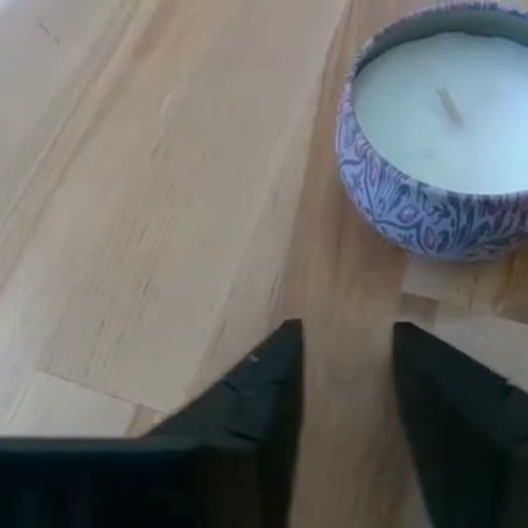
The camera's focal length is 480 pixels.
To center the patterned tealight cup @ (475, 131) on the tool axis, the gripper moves 0.03 meters to the right and 0.05 meters up.
